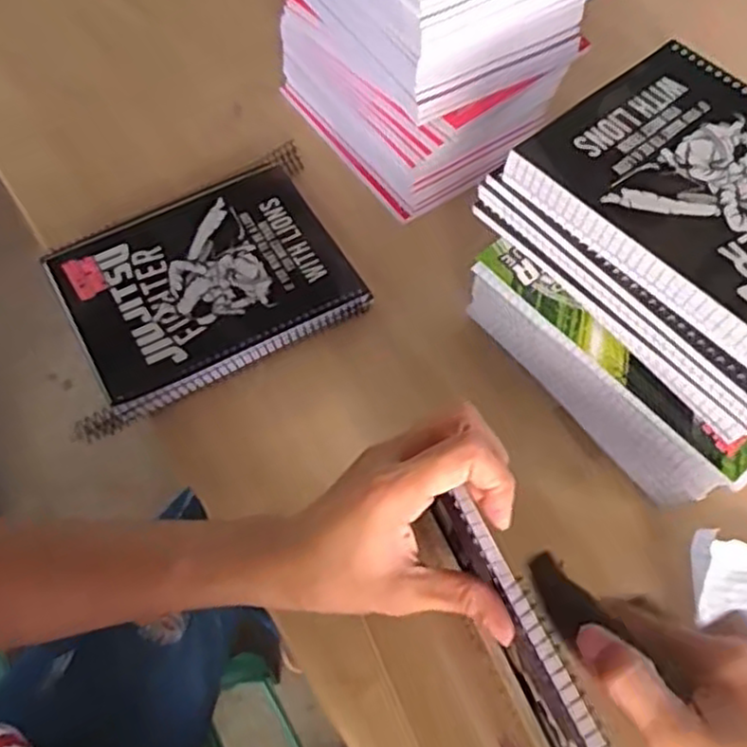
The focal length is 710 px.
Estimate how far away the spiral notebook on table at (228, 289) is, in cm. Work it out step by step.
Edges: (75, 434), (370, 291)
Real span ≈ 24.5 cm
Span in the image = √((370 − 75)² + (434 − 291)²) = 328 px
Depth = focal length × real span / span in the image = 710 × 24.5 / 328 = 53.0 cm
